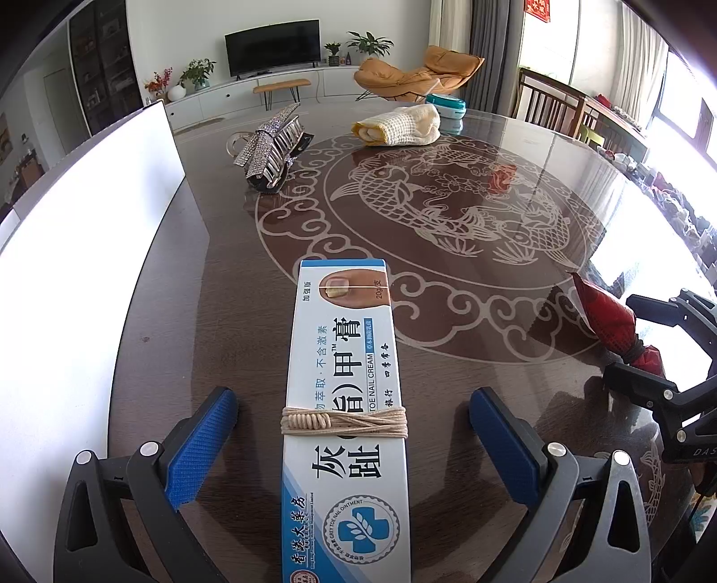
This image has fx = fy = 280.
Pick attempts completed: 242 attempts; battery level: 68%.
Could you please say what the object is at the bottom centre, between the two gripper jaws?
It is a white-and-blue box of nail cream with a beige band wrapped around it.
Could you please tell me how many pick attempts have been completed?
So far, 242 pick attempts have been completed.
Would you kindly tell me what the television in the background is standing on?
The television is standing on a long, low white cabinet.
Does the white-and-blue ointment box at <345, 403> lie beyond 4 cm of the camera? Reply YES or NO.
YES
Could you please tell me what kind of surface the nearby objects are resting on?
A glossy dark brown patterned table.
